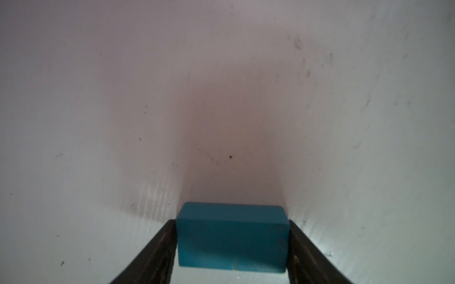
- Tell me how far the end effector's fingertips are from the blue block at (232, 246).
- Roughly 1.3 centimeters.
